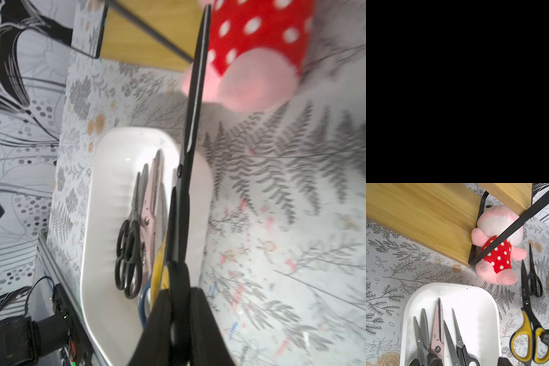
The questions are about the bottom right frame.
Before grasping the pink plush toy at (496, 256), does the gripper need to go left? no
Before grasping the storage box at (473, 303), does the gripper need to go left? no
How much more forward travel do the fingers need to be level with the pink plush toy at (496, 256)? ~8 inches
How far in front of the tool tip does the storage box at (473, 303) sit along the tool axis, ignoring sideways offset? ~7 inches
